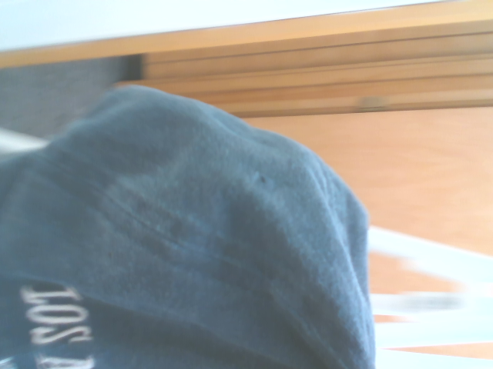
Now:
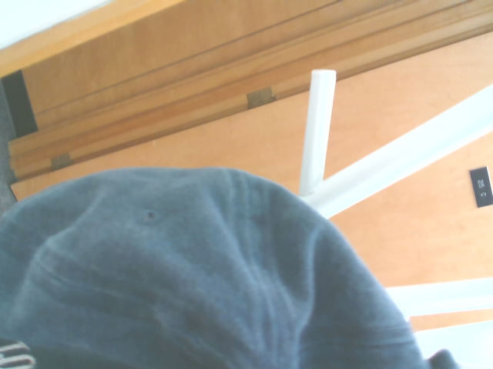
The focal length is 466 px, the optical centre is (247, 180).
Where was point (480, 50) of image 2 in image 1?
out of view
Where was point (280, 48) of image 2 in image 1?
[404, 63]
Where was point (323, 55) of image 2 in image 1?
[446, 81]
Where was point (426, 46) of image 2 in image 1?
out of view
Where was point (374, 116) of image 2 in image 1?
[480, 150]
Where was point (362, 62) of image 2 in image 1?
[482, 97]
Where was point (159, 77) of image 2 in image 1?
[276, 59]
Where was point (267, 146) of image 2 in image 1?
[367, 151]
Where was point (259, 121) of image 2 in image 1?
[366, 126]
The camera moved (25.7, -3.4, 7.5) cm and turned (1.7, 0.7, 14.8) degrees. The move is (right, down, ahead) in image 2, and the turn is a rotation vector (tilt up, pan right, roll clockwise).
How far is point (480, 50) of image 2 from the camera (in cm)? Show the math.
In image 1: out of view, so can't triangulate
Depth ≈ 116.1 cm
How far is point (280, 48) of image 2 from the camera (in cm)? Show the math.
In image 1: (404, 63)
Lens distortion: small
Corrected for the turn = (404, 63) rotated by (-1.7, -0.7, -14.8) degrees = (364, 43)
Shift in x = 364 − 280 = 84 px
Pixels from centre = 364 − 247 = 117 px
Depth = (focal length × move right − pixels from centre × move ahead) / shift = (466 × 25.7 − 117 × 7.5) / 84 = (11976.2 − 877.5) / 84 = 11098.7 / 84 = 132.1 cm
